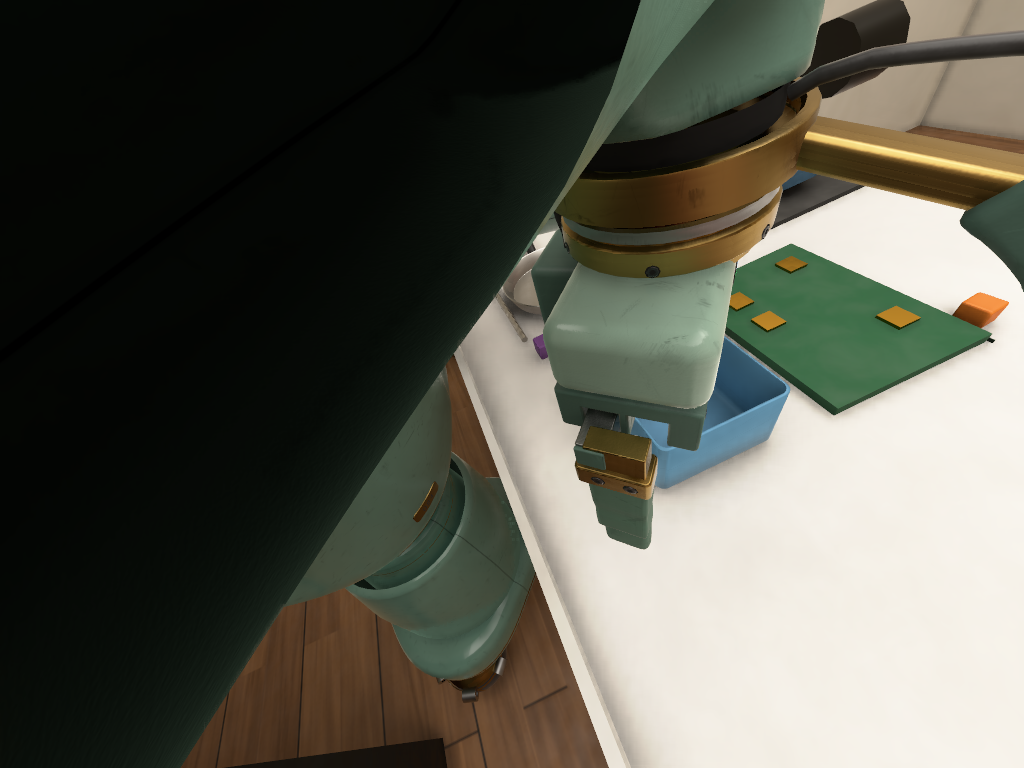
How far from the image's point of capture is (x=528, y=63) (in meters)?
0.066

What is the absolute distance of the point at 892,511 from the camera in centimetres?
31.1

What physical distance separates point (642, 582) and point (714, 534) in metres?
0.079

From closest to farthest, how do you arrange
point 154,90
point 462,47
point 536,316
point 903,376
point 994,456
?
1. point 154,90
2. point 462,47
3. point 994,456
4. point 903,376
5. point 536,316

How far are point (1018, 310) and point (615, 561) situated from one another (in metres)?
0.511

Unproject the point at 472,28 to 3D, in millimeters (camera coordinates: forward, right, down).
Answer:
(63, -7, -61)

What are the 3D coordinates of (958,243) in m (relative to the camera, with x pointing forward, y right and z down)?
(0.474, 0.573, -0.180)

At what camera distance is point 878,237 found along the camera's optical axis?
517 millimetres

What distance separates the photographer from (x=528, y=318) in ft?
1.998

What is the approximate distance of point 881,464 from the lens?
0.336 meters

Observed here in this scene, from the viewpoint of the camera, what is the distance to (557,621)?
29.0 cm

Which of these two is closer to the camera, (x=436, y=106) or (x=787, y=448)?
(x=436, y=106)

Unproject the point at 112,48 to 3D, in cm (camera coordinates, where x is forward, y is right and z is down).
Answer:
(3.9, -4.2, -3.5)

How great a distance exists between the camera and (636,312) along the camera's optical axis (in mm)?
98

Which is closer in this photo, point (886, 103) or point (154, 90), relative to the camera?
point (154, 90)

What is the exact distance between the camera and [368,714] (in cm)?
97.5

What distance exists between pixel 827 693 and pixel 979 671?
9.4 centimetres

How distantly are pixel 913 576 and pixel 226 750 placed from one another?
5.127 feet

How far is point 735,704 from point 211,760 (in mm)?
1460

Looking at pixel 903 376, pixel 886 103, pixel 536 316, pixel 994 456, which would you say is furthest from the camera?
pixel 886 103

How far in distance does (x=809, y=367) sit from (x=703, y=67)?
438 millimetres

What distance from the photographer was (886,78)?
179.9cm

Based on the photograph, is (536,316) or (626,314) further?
(536,316)
